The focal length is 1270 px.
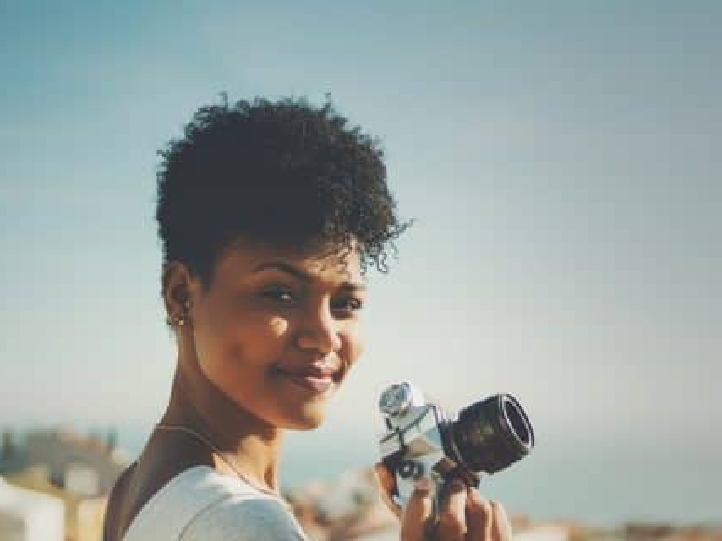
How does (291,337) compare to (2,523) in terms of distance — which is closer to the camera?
(291,337)

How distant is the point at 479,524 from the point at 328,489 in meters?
13.0

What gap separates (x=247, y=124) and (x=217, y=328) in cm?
23

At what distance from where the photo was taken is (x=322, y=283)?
129cm

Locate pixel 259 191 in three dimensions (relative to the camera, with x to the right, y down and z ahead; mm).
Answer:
(-102, -79, 1291)

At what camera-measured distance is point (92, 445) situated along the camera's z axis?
14.3m

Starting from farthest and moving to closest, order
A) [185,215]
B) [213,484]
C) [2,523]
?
[2,523] → [185,215] → [213,484]

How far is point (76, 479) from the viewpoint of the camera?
499 inches

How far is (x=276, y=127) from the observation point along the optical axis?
1355 millimetres

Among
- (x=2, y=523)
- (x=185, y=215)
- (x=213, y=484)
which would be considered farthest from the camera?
(x=2, y=523)

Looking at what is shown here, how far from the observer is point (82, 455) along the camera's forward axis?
1406cm

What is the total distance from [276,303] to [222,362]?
0.08m

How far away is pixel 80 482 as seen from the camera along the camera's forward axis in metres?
12.6

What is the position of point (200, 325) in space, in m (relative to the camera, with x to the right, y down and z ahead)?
(-0.16, 0.06, 1.30)

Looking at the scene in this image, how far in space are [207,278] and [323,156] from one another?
0.18 m

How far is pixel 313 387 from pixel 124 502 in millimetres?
229

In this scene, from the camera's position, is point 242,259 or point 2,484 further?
point 2,484

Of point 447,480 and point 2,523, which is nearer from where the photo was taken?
point 447,480

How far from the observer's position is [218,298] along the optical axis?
1275 millimetres

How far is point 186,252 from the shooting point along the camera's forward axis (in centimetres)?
134

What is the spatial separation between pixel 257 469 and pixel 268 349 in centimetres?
15

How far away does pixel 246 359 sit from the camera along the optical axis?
4.16ft

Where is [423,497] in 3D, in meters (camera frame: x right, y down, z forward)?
(0.06, 0.20, 1.14)
